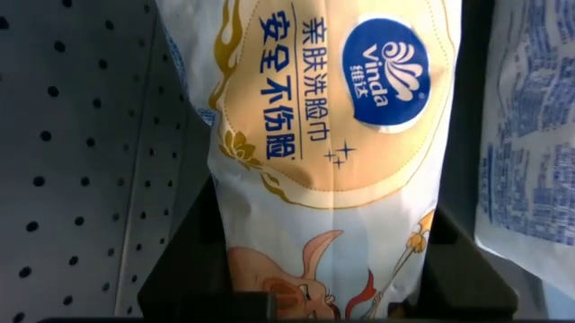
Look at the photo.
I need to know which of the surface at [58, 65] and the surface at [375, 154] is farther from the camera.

The surface at [58, 65].

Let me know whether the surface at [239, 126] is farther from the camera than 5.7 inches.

No.

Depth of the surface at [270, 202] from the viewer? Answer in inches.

3.0 inches.

